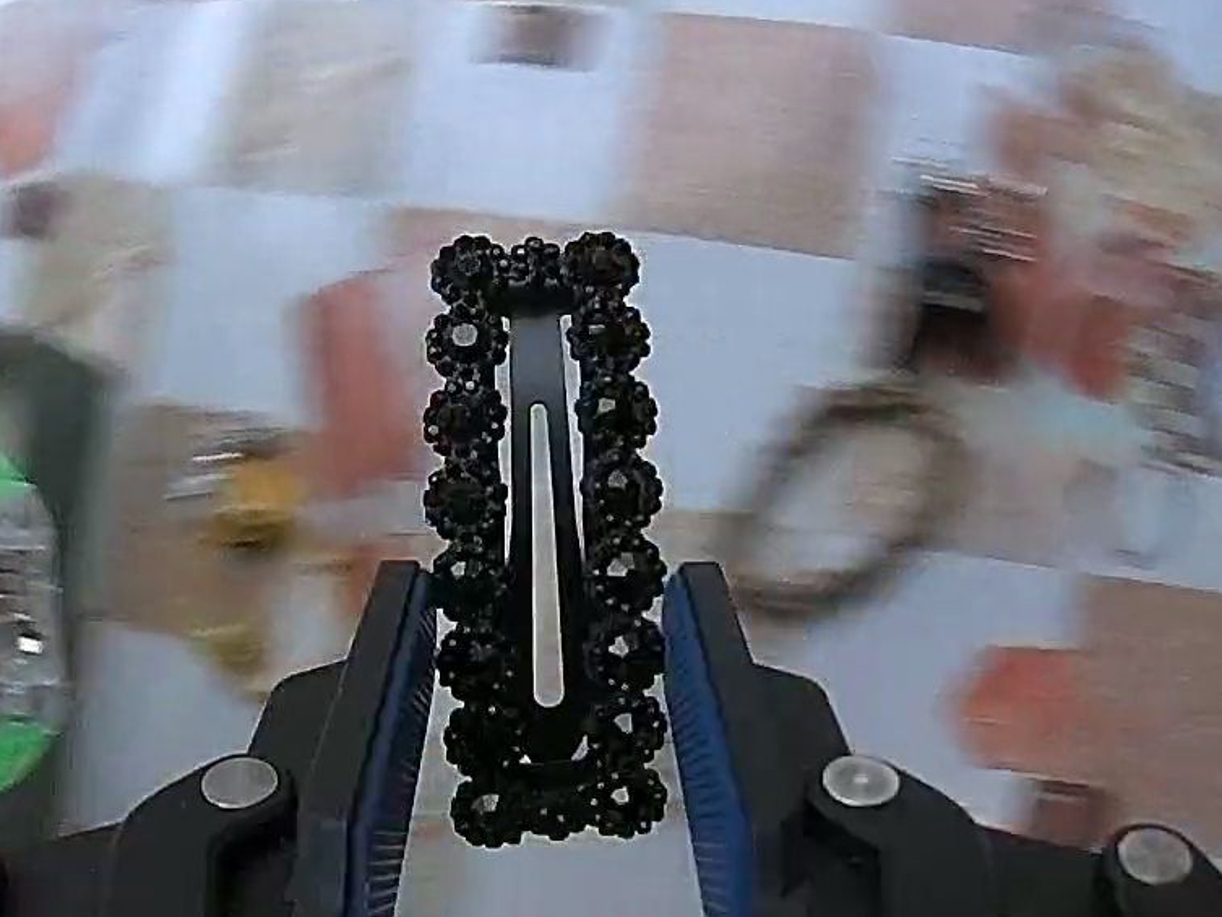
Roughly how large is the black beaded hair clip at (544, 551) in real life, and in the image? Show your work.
True size ≈ 8.0 cm
Endpoints: (532, 239), (556, 838)
Size in pixels = √((556 - 532)² + (838 - 239)²) = 599 px
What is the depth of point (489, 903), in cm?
22.6
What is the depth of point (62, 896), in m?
0.063
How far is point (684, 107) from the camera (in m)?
0.262
